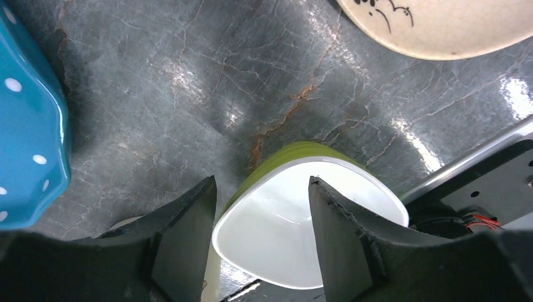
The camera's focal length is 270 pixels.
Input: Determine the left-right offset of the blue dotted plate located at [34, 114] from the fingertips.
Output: 12.7 cm left
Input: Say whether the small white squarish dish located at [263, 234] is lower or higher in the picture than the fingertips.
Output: lower
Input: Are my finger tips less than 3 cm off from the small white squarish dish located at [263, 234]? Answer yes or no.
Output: no
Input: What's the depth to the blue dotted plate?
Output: 14.9 cm
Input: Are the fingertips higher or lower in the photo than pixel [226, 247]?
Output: higher
